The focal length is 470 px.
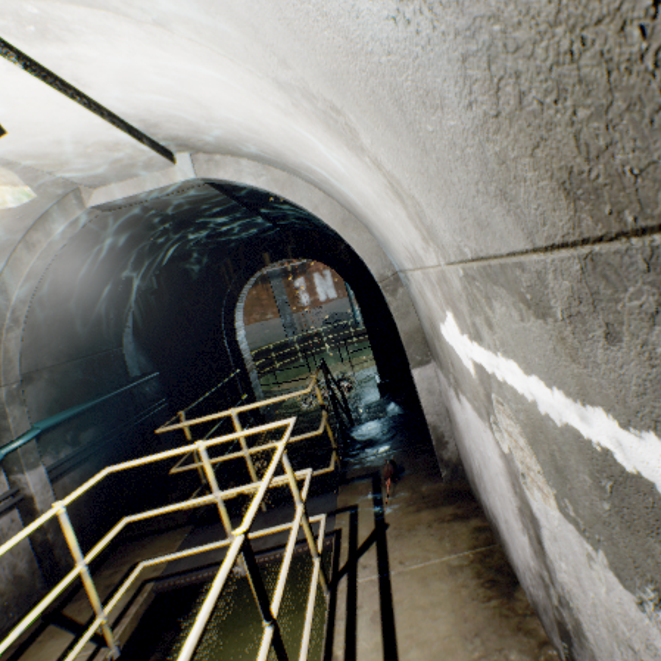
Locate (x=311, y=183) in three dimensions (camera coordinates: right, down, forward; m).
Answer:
(-0.16, -1.37, 4.46)

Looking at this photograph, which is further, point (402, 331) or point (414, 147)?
point (402, 331)

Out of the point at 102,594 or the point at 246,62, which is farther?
the point at 102,594

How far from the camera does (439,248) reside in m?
1.96

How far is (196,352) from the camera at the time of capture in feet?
38.2

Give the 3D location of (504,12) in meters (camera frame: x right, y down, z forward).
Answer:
(0.23, -0.42, 0.62)

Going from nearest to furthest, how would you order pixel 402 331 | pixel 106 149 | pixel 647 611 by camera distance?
pixel 647 611 < pixel 106 149 < pixel 402 331

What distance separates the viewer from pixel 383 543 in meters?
4.07

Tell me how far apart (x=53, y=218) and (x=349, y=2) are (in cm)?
468

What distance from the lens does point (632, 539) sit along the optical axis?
3.51ft

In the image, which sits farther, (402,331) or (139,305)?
(139,305)

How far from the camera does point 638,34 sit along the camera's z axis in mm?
464

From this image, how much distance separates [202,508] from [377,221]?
15.0 feet

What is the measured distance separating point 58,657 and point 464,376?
3982 millimetres

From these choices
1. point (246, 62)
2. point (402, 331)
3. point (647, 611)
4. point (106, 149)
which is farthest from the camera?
point (402, 331)

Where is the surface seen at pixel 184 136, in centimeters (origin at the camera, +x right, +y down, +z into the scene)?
(-119, -161, 406)

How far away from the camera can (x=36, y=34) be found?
2434mm

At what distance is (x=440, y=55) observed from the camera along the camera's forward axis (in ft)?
2.71

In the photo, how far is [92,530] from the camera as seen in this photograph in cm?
612

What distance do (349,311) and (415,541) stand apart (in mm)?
22999

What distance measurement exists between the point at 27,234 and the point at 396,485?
450 centimetres

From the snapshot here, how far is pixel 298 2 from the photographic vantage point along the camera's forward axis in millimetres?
1180

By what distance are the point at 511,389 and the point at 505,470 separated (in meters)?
0.90
